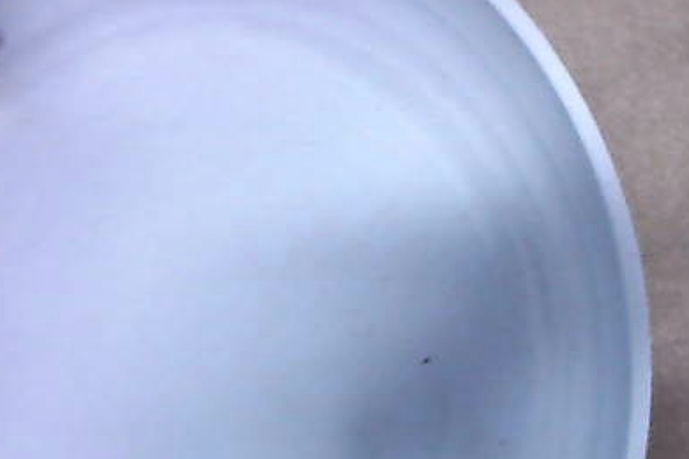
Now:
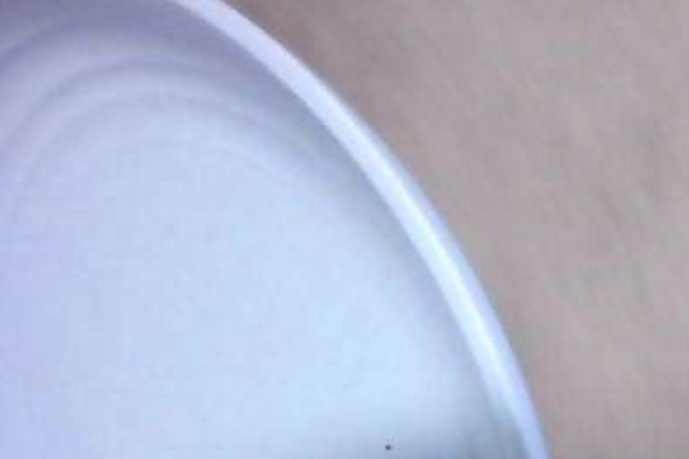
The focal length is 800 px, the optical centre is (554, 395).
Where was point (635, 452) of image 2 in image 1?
[616, 104]
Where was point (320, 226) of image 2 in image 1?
out of view
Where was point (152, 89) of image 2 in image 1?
out of view
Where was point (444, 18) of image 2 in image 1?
out of view
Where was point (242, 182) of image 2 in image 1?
out of view
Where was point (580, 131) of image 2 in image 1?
out of view
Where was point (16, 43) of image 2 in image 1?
out of view
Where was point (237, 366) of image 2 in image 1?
out of view
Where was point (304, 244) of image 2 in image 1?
out of view
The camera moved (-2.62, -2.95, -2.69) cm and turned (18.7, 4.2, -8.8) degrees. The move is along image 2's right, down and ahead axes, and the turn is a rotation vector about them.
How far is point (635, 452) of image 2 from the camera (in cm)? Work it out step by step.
In image 1: (616, 104)
Lens distortion: small
With the camera's turn undone = (616, 104) rotated by (-18.7, -4.2, 8.8) degrees = (577, 384)
Disparity in y = 384 - 452 = -68 px
Pixels from centre = 384 - 395 = -11 px
Depth = (focal length * move down - pixels from centre * move ahead) / disparity = (800 * (-2.95) - (-11) * (-2.69)) / (-68) = (-2360 - 29.59) / (-68) = -2389.59 / (-68) = 35.1 cm
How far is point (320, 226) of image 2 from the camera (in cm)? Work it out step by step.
In image 1: out of view, so can't triangulate
Depth: about 13.7 cm
